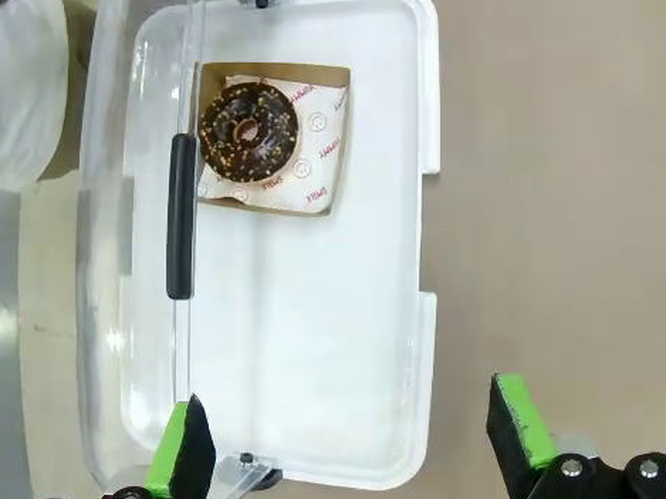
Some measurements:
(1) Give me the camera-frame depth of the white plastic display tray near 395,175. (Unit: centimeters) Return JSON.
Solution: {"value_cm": 44.0}
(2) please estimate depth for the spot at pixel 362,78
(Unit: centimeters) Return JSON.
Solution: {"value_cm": 44.5}
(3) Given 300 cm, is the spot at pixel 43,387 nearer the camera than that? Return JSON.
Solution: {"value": true}
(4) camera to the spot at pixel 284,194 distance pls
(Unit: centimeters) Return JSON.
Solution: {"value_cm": 44.8}
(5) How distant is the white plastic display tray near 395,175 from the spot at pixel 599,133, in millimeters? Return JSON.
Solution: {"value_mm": 192}
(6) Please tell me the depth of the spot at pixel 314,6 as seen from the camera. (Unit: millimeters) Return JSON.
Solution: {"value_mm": 442}
